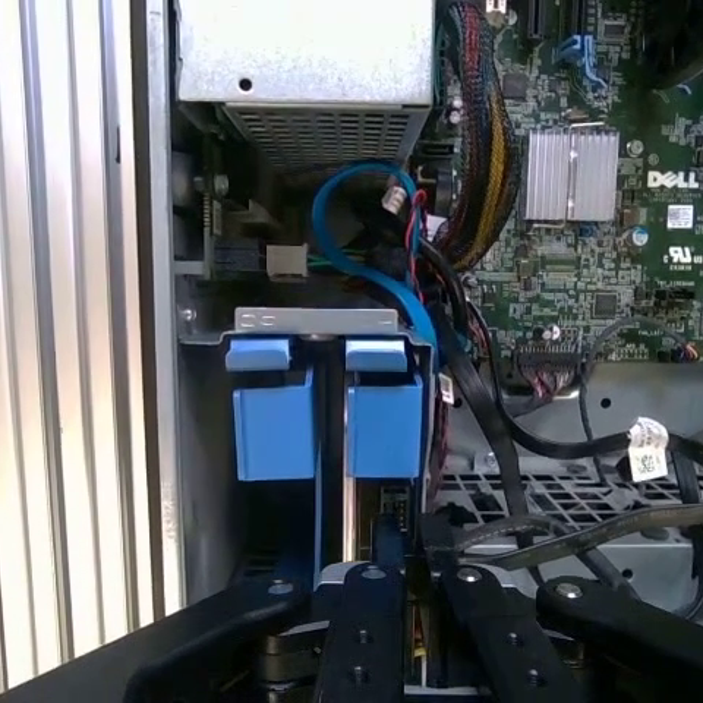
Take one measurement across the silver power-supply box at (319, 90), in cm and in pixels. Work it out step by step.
True span ≈ 6.2 cm
Edge pixels: (177, 90), (434, 90)
Apparent span = 434 - 177 = 257 px
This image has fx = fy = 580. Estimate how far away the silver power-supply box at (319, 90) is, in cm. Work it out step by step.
Depth = focal length * true span / apparent span = 580 * 6.2 / 257 = 14.0 cm
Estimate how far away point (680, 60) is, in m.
0.230
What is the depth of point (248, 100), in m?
0.140
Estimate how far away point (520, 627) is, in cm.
9.2
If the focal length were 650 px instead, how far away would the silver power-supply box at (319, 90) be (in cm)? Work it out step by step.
Depth = focal length * true span / apparent span = 650 * 6.2 / 257 = 15.7 cm
